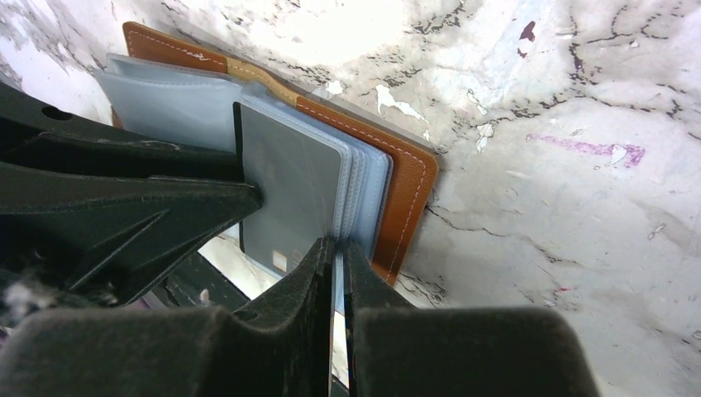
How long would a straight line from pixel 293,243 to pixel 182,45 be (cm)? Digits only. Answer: 10.0
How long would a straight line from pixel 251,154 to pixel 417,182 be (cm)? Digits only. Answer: 7.3
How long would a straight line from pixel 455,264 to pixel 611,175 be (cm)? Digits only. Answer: 5.8
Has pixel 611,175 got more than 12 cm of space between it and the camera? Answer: no
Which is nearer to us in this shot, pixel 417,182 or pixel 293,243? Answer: pixel 417,182
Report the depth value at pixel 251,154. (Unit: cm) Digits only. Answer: 15.2
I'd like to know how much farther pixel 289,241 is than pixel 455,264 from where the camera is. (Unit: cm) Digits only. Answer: 3.4
